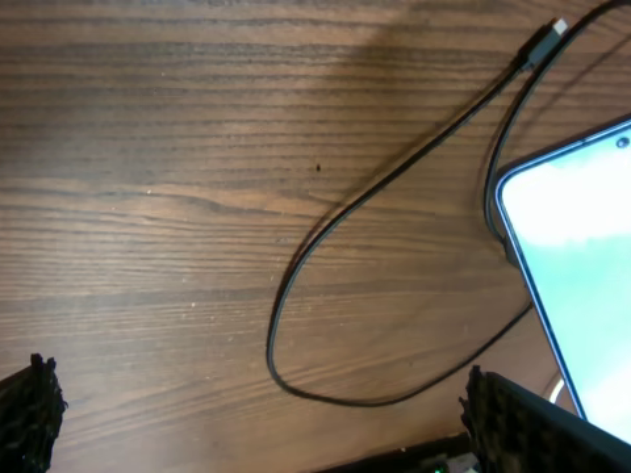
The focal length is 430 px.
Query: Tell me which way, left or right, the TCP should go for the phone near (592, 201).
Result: right
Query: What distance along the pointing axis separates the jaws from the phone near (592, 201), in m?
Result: 0.057
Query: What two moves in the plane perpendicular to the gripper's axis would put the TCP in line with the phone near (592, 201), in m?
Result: right by 0.105, up by 0.023
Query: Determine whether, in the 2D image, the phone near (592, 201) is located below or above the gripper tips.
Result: above
